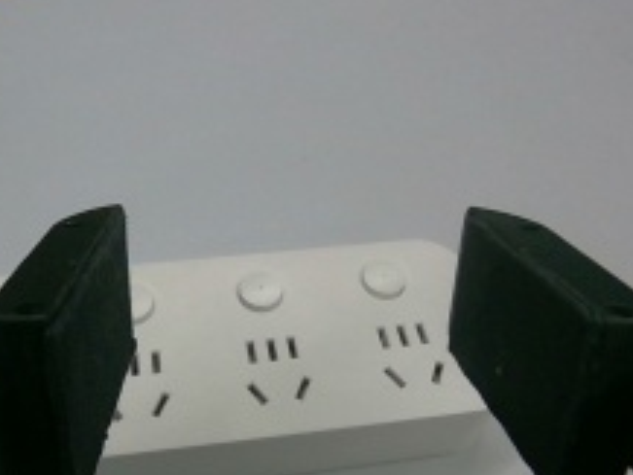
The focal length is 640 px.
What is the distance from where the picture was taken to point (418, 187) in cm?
30.0

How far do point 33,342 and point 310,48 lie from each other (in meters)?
0.321

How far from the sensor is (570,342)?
0.274 feet

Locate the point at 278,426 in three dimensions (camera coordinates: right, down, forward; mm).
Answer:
(-11, 54, 178)

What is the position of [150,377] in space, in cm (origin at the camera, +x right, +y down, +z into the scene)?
(-5.0, 4.2, 18.2)

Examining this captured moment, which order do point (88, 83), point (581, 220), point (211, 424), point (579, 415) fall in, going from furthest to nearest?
point (88, 83) > point (581, 220) > point (211, 424) > point (579, 415)

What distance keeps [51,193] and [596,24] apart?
0.344 meters

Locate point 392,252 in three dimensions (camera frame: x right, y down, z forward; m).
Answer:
(0.026, 0.005, 0.226)

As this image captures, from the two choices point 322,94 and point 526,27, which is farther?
point 526,27

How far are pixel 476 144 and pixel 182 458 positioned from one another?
0.220m

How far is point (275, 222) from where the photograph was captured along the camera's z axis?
275 mm

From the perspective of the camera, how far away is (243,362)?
190 millimetres

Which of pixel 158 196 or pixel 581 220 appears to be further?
pixel 581 220

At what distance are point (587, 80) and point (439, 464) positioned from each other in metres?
0.257

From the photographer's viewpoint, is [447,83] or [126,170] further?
[447,83]

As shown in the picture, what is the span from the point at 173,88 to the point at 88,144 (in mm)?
58

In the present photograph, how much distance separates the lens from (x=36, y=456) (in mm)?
76

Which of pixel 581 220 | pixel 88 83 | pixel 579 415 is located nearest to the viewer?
pixel 579 415

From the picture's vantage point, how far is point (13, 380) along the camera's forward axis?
0.073m

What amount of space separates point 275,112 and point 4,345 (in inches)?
10.41

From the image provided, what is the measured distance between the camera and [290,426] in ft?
0.584

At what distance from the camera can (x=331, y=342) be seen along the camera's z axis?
0.651ft

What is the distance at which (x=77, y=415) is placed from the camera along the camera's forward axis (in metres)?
0.078
